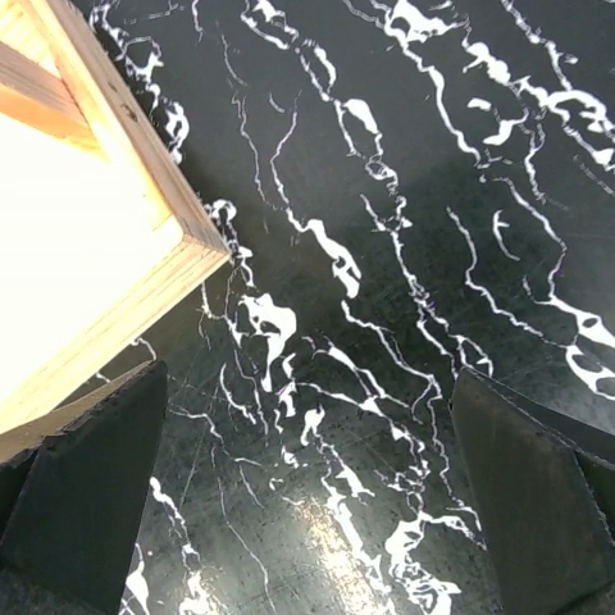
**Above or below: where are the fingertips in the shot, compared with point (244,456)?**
Above.

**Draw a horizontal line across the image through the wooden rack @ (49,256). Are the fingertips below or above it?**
Below.

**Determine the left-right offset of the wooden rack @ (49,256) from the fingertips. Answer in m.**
0.182 metres left.

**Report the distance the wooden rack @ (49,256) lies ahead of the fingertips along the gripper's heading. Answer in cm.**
17.7 centimetres.

